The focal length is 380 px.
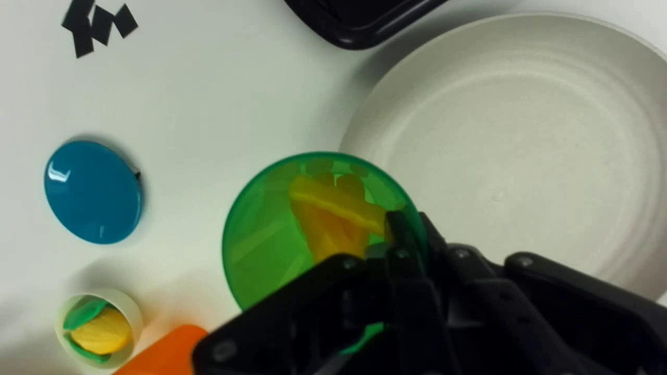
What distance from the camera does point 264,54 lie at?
299 millimetres

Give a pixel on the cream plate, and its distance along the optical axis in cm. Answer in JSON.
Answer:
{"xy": [501, 129], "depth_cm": 28.4}

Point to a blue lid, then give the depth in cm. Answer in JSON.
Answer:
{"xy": [93, 192], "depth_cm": 34.8}

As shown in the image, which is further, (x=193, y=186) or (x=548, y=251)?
(x=193, y=186)

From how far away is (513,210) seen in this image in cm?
29.9

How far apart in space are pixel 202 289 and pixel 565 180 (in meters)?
0.327

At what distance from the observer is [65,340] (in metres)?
0.358

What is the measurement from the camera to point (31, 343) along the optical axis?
42.2 cm

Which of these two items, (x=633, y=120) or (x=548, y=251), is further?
(x=548, y=251)

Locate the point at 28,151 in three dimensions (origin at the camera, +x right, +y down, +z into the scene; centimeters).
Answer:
(-28.4, -3.4, 35.6)

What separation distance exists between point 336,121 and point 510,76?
13.1cm

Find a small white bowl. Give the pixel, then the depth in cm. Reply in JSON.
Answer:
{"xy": [131, 313], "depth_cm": 36.0}

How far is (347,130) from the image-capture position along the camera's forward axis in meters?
0.276

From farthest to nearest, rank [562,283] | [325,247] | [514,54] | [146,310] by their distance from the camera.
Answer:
1. [146,310]
2. [514,54]
3. [325,247]
4. [562,283]

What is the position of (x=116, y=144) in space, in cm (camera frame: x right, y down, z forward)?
(-19.3, -3.9, 33.9)

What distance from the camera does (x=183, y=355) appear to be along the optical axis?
1.103 ft

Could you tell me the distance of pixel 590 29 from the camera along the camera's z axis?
0.769 feet

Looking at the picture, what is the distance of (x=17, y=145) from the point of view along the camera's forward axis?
1.170 ft

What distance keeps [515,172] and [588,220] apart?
6.7 cm

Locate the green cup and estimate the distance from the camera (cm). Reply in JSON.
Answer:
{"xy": [255, 245], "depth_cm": 18.3}

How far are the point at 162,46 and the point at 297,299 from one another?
0.930ft
